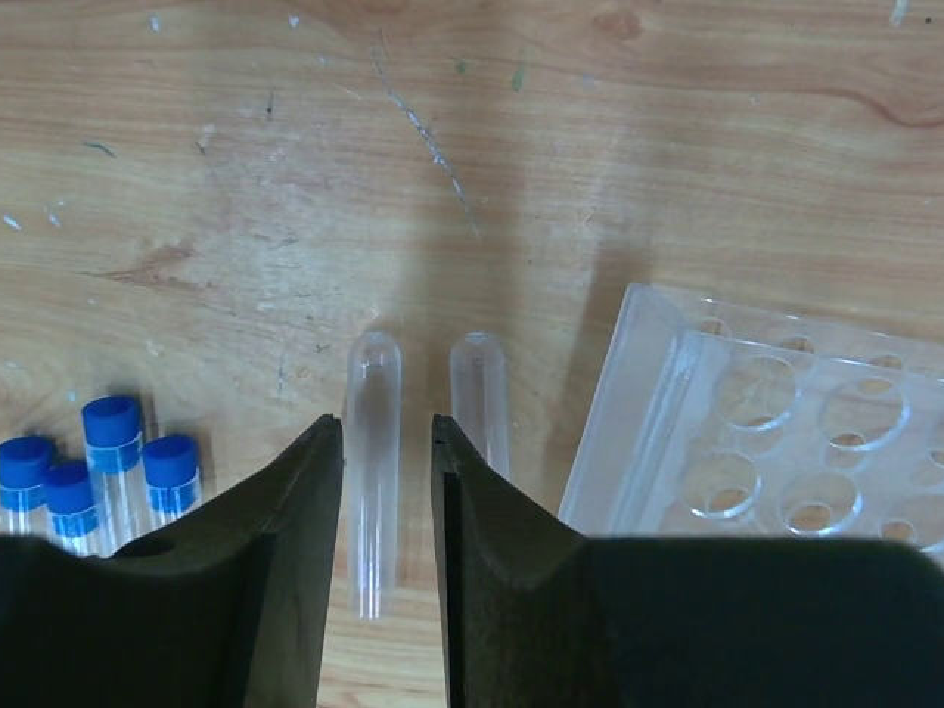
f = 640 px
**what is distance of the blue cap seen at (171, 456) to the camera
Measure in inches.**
I'd estimate 6.2 in.

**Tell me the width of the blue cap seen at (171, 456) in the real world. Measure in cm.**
1.3 cm

